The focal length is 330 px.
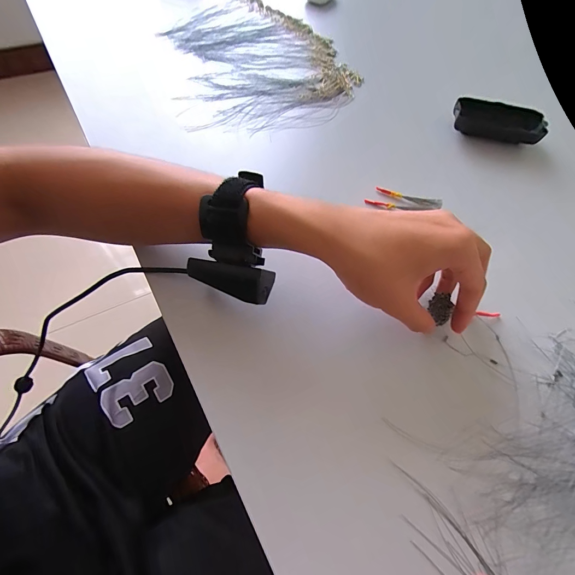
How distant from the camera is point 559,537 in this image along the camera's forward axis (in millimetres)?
226

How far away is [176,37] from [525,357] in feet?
1.977

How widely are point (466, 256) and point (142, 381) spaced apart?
16.53 inches

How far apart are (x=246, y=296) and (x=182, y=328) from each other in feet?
0.256

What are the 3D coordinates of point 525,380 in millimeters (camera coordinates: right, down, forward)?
(201, 79, 277)

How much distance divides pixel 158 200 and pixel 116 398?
0.304 meters

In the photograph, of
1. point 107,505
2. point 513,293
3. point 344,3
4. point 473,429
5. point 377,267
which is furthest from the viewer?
point 344,3

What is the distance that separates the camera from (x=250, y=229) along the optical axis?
24.0 cm

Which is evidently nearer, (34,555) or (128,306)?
(34,555)

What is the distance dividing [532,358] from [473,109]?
12.53 inches

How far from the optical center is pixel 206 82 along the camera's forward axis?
1.449 feet

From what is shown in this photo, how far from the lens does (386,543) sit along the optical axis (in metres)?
0.225

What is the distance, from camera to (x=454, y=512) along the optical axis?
0.230 meters

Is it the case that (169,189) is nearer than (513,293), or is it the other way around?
(169,189)

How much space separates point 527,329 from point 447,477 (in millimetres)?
155

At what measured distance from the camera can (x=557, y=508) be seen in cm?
23.3

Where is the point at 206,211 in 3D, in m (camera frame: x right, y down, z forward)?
(-0.058, -0.055, 0.234)

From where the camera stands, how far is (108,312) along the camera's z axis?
1.069 meters

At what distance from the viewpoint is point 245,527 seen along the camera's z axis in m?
0.403

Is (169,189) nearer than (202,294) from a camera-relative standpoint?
Yes

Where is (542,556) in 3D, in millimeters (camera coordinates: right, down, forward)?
(172, 181, 221)

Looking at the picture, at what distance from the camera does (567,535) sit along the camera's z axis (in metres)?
0.227

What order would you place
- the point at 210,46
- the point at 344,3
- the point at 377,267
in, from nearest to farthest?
the point at 377,267
the point at 210,46
the point at 344,3
